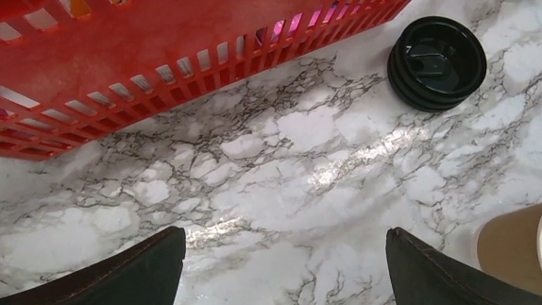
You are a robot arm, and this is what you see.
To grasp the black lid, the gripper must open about 8.6 cm.
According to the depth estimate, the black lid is 36.7 cm from the camera.
